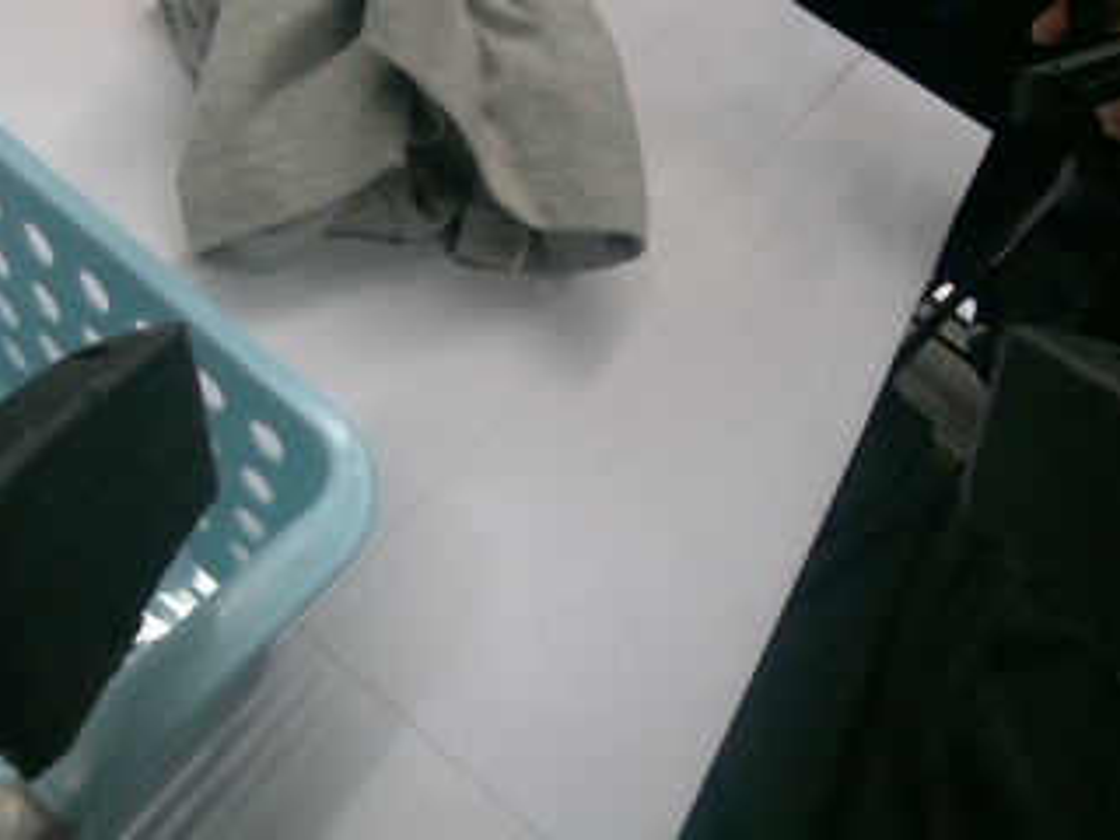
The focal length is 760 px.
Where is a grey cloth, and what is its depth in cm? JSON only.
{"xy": [400, 117], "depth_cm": 23.5}
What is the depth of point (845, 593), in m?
0.331
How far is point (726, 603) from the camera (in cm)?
23.7
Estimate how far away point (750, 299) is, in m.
0.330
